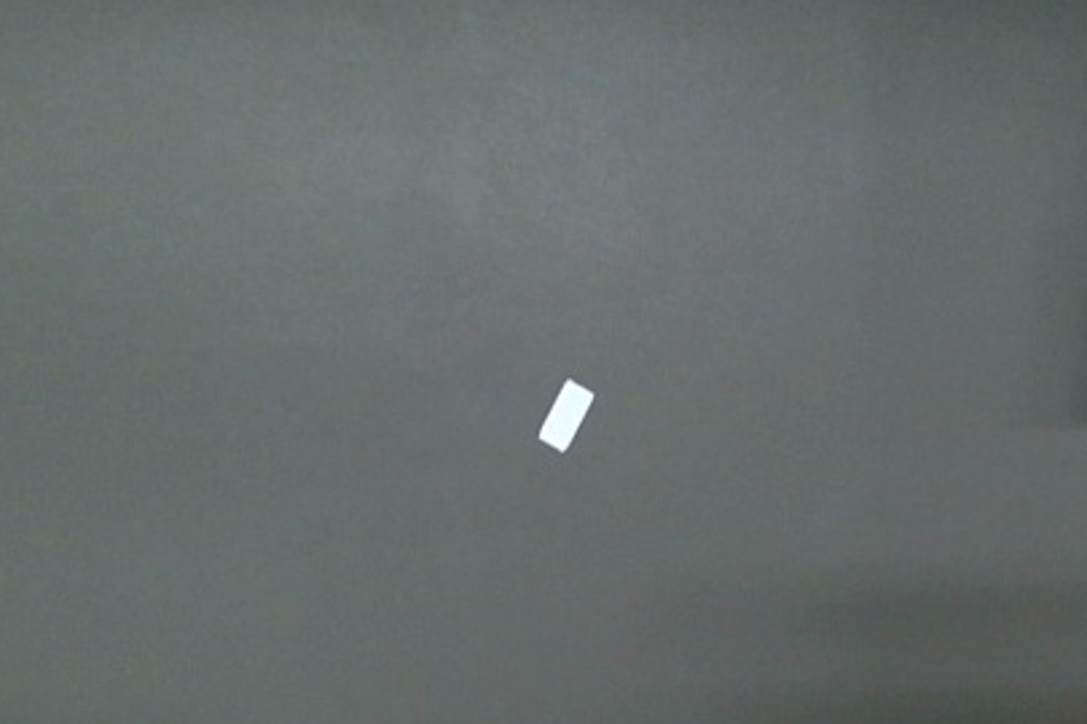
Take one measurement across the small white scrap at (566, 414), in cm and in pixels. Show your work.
Real span ≈ 3.9 cm
Edges: (551, 445), (582, 383)
Span in the image = √((582 − 551)² + (445 − 383)²) = 69 px
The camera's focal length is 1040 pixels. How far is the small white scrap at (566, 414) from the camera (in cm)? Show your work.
Depth = focal length × real span / span in the image = 1040 × 3.9 / 69 = 58.8 cm
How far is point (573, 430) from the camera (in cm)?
57.8
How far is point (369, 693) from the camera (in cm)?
60.4
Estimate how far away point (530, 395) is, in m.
0.58
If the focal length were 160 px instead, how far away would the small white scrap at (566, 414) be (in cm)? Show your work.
Depth = focal length × real span / span in the image = 160 × 3.9 / 69 = 9.0 cm
